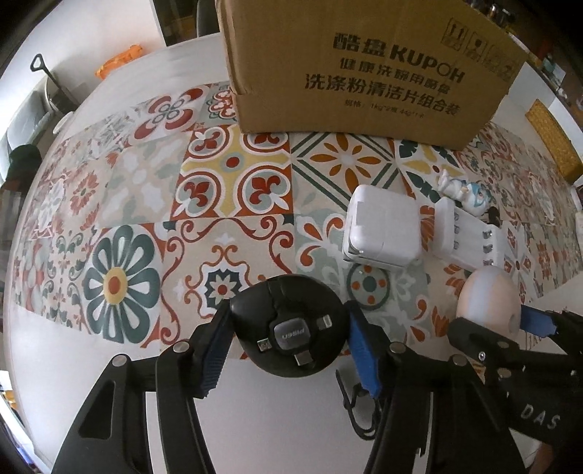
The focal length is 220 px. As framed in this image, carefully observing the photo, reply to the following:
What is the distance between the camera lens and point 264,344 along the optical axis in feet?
0.310

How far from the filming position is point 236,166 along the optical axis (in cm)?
16.2

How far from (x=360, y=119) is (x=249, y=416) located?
0.751 feet

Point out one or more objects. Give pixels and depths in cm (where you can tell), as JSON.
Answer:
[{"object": "black round cable adapter", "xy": [290, 325]}, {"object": "patterned mat", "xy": [146, 204], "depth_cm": 15.2}, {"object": "white power adapter", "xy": [383, 233], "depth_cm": 11.2}, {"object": "white battery holder", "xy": [470, 237], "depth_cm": 13.7}, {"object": "large cardboard box", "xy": [364, 66], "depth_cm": 10.6}, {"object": "black clip", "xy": [347, 402], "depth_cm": 10.3}]

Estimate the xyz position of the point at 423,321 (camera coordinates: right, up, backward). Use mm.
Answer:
(90, -49, -124)

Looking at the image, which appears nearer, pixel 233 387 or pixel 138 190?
pixel 233 387

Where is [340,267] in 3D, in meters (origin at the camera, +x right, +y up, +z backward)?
(0.032, -0.012, -0.136)

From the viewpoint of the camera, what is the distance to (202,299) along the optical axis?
12.9 centimetres

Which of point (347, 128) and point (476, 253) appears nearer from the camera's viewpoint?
point (476, 253)

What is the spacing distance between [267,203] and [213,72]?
23.8 cm

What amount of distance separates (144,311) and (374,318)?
5.94 inches

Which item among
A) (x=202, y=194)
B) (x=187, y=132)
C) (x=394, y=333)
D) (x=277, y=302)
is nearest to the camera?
(x=277, y=302)

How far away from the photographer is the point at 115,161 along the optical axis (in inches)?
6.78

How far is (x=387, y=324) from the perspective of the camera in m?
0.124

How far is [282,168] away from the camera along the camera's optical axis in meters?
0.161

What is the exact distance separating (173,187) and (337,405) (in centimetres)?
19.4

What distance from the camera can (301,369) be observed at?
0.309 ft

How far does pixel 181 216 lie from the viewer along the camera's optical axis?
148 millimetres
